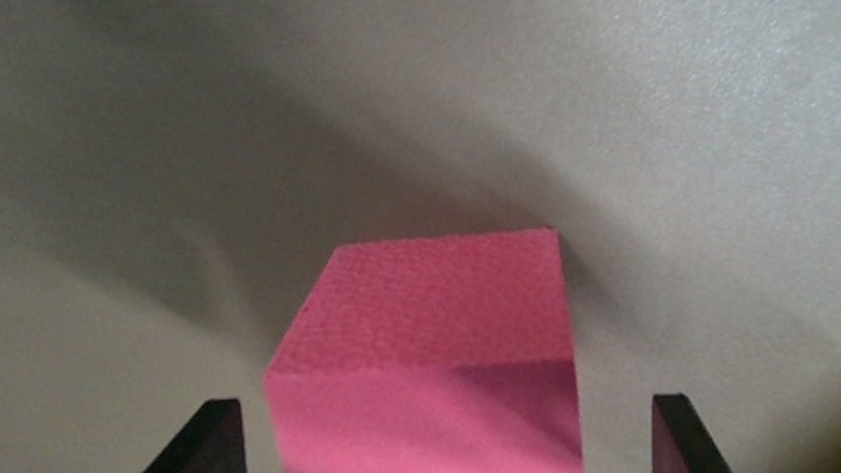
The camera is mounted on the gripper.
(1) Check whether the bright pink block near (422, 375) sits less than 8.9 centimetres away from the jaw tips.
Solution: yes
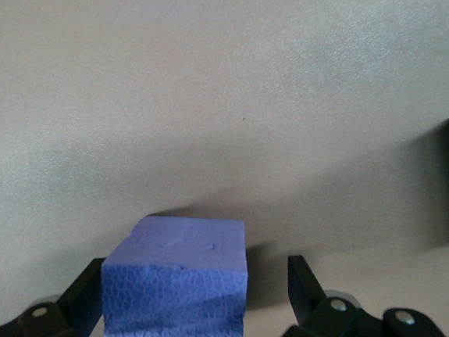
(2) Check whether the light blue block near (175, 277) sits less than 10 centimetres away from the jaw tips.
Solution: yes
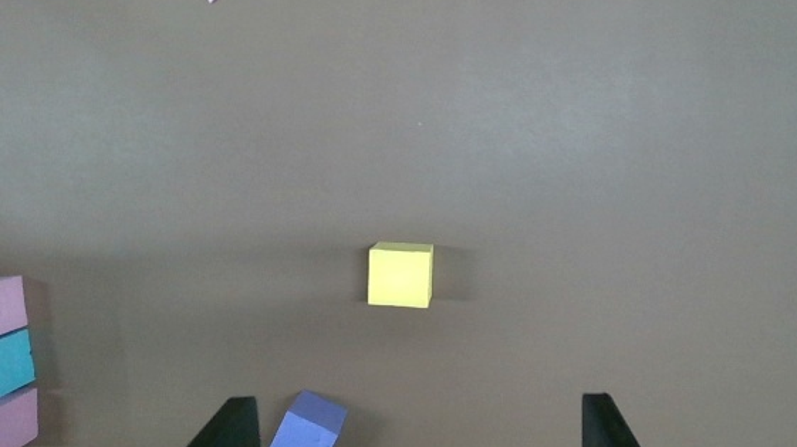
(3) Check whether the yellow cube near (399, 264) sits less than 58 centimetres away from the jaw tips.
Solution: yes
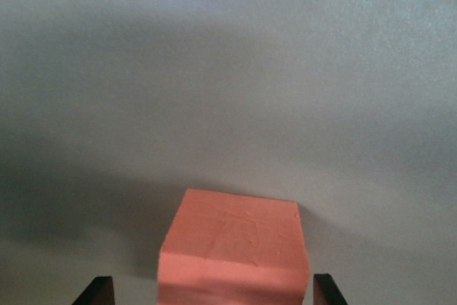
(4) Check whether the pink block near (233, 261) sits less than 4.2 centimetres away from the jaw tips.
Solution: yes
